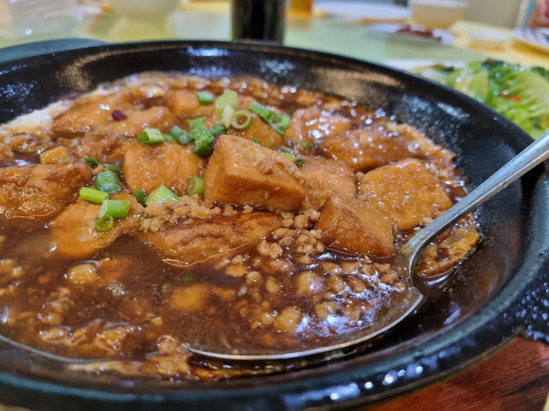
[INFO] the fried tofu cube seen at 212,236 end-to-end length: 52 mm
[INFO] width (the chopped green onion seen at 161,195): 7 mm
